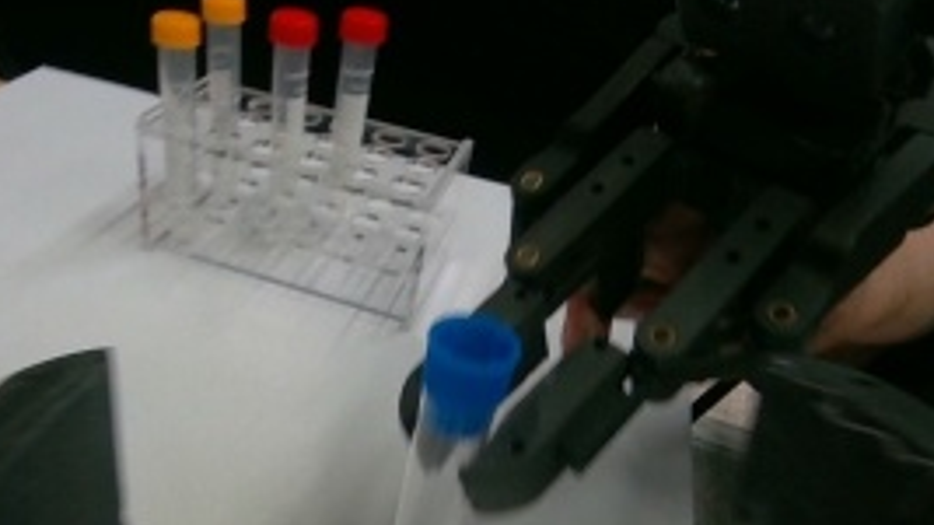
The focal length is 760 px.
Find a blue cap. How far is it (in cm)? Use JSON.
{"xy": [470, 362], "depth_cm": 13.9}
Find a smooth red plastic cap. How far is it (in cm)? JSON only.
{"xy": [292, 22], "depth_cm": 34.9}
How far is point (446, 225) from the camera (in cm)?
47.8
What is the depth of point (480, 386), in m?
0.13
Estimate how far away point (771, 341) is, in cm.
14.7
